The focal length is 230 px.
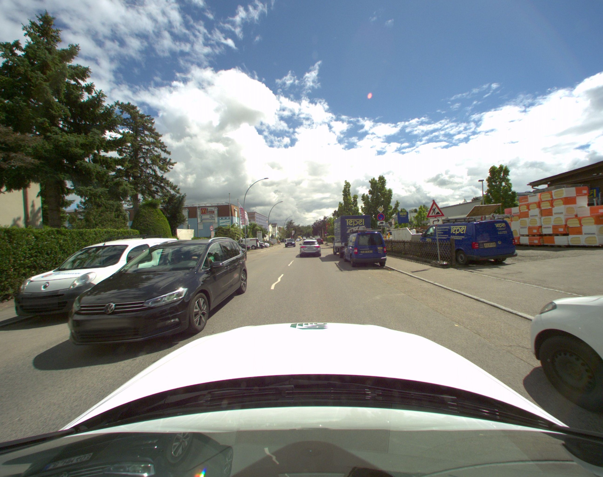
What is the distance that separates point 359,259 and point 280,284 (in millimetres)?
5167

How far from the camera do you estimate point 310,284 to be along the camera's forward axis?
747 centimetres

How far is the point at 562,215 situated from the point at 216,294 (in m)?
17.8

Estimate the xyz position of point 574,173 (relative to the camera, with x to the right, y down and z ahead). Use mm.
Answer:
(20193, -4700, 16961)

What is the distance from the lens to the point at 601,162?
15.2 metres

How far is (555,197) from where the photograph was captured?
12584 millimetres

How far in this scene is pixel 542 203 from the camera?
1326cm

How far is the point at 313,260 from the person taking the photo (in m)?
15.7

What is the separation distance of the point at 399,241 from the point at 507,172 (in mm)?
26120

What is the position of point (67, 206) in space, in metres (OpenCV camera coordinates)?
(-13.50, -1.73, 12.81)

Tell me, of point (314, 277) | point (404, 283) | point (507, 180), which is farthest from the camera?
point (507, 180)

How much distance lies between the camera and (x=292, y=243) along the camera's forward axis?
144ft

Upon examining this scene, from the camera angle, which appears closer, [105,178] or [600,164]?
[105,178]

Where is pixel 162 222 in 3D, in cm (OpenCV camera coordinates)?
(-877, -87, 1381)

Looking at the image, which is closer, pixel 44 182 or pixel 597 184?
pixel 44 182

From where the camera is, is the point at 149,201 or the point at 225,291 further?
the point at 149,201

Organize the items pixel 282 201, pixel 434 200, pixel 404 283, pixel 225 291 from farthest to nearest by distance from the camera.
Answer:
pixel 282 201
pixel 434 200
pixel 404 283
pixel 225 291

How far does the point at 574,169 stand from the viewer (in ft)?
54.9

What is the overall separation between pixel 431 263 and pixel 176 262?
1057cm

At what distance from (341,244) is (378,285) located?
8.96 m

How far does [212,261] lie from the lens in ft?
15.9

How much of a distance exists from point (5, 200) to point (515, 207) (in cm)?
3192

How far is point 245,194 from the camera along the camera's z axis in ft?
103
